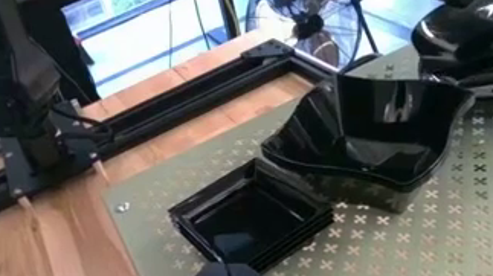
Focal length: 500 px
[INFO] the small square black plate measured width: 6.5 centimeters
